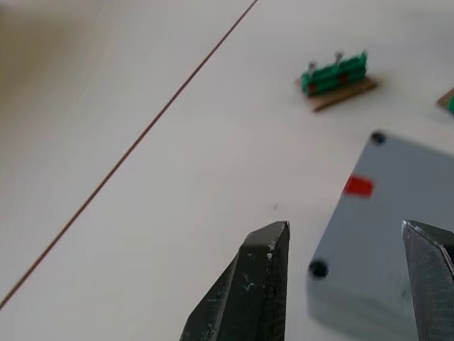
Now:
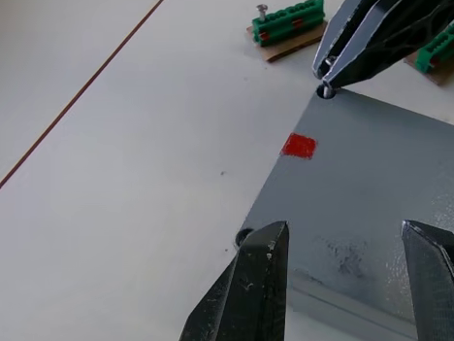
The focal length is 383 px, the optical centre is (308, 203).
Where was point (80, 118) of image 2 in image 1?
[153, 165]
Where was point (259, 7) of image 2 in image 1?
[309, 64]
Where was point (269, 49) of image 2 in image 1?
[315, 99]
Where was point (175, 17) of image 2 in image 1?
[230, 73]
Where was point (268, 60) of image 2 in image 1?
[314, 110]
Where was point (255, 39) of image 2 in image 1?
[303, 90]
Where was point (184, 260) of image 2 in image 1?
hidden
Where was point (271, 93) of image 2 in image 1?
[320, 140]
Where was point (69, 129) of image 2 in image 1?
[144, 175]
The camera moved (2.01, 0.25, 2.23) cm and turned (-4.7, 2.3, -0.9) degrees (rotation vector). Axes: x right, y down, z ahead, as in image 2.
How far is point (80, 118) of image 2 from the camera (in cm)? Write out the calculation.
Match in image 1: (153, 165)
Lens distortion: too large to triangulate
Estimated depth ≈ 20.5 cm
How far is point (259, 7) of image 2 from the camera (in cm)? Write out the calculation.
Match in image 1: (309, 64)
Lens distortion: small
With the camera's turn undone = (309, 64) rotated by (4.7, -2.3, 0.9) degrees = (296, 27)
Disparity in x = 296 - 259 = 37 px
Pixels from centre = 296 - 308 = -12 px
Depth = (focal length · move right - pixels from centre · move ahead) / disparity = (383 · 2.01 - (-12) · 2.23) / 37 = (769.83 - (-26.76)) / 37 = 796.59 / 37 = 21.5 cm
